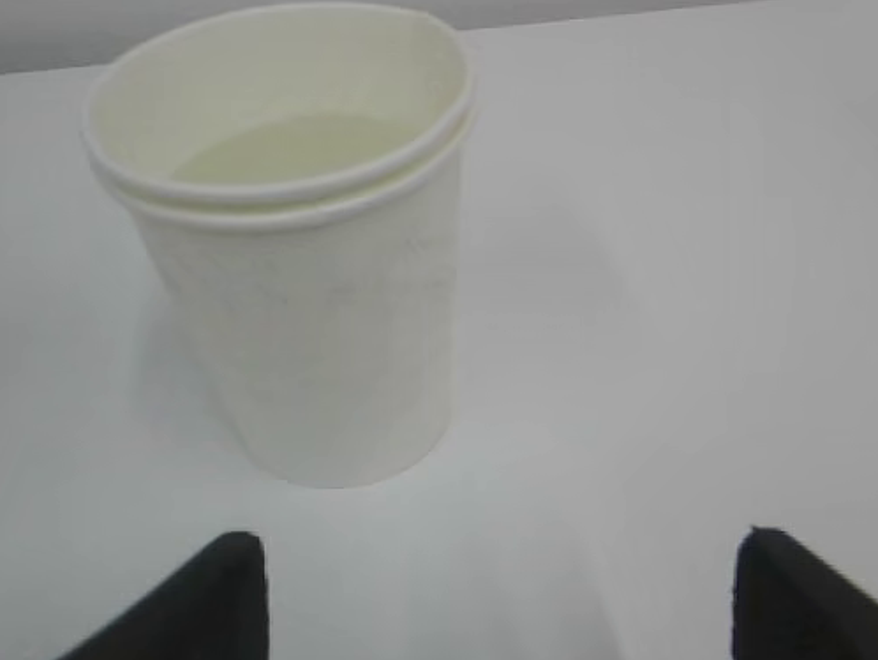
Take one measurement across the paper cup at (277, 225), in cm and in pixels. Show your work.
True span: about 10.0 cm
Opposite edges: (277, 7), (277, 473)
Apparent span = 473 - 7 = 466 px
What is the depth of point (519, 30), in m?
0.39
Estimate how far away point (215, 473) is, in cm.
20.5
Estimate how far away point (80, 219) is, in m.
0.28
